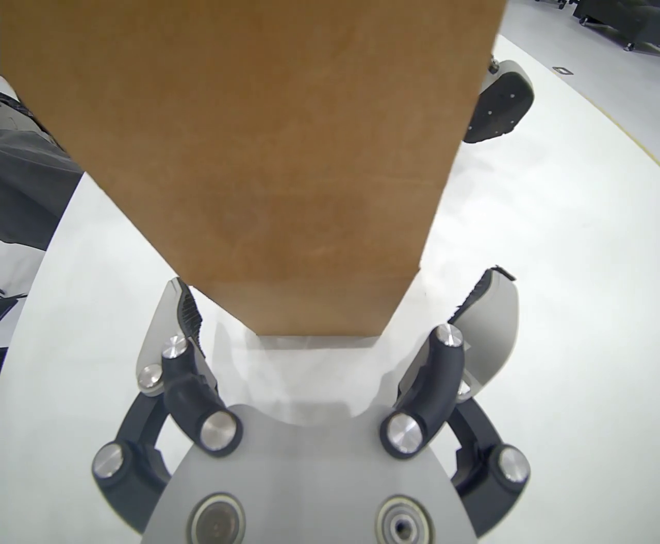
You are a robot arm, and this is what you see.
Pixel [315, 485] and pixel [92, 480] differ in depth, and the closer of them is pixel [315, 485].
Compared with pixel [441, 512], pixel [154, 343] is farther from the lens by 4.1cm.
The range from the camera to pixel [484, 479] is 5.8cm.
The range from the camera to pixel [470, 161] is 22.2cm.
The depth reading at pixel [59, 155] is 41.4cm.
